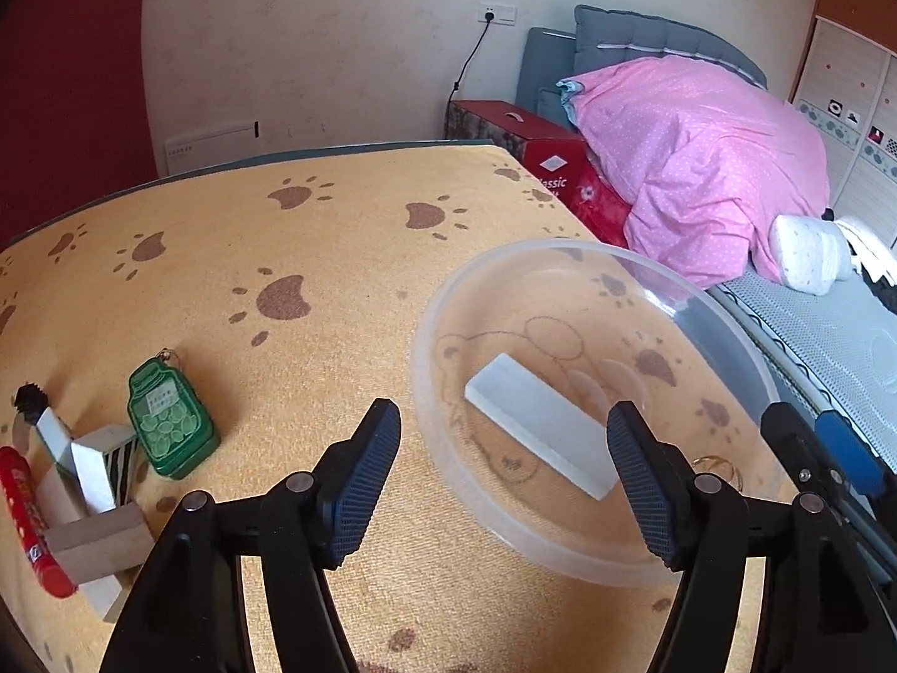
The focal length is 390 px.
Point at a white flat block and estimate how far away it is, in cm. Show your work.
Location: (540, 423)
Endpoints: (529, 450), (567, 399)
Size in the image = √((567 - 529)² + (450 - 399)²) = 64 px
Physical size ≈ 3.3 cm
Distance from the camera = focal length × physical size / size in the image = 390 × 3.3 / 64 = 20.1 cm
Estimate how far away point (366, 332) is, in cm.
22.3
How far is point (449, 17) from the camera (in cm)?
119.9
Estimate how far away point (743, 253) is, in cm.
93.2
